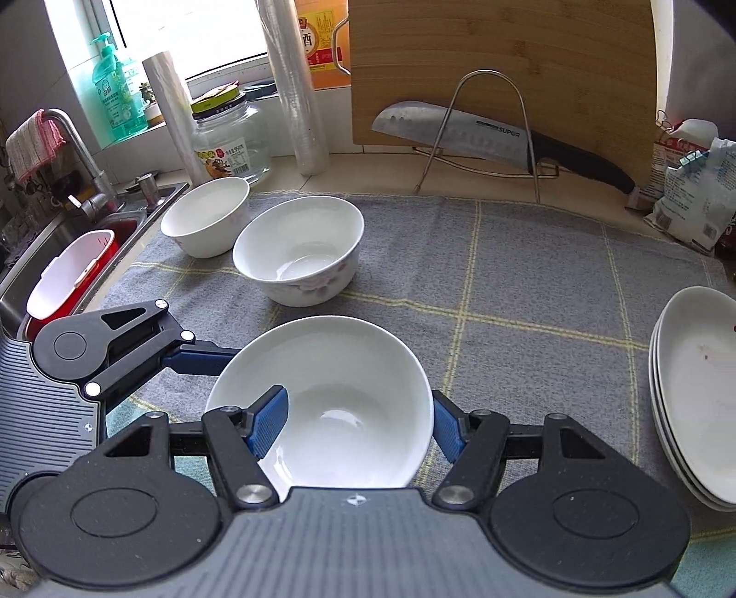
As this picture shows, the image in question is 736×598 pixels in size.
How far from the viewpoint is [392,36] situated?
0.281 metres

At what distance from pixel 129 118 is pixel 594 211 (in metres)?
0.880

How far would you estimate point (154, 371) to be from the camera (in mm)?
147

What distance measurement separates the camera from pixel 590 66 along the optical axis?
219mm

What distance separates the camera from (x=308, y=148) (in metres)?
0.421

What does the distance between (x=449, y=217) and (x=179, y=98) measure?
1.444 ft

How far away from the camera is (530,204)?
32.8cm

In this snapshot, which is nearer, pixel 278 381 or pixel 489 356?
pixel 278 381

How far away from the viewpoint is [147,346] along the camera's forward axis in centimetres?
14.6

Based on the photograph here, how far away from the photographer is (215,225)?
1.029ft

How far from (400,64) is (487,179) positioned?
0.571 feet

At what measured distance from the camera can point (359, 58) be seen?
1.010 ft

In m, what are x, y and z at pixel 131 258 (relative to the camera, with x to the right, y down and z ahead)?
(-0.325, -0.083, 0.412)

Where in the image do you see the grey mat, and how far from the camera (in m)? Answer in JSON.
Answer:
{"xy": [528, 284], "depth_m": 0.269}

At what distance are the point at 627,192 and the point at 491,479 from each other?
367mm

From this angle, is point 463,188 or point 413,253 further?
point 463,188

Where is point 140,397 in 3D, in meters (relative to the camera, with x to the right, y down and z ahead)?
(-0.193, 0.073, 0.256)

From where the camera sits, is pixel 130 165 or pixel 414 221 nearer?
pixel 414 221
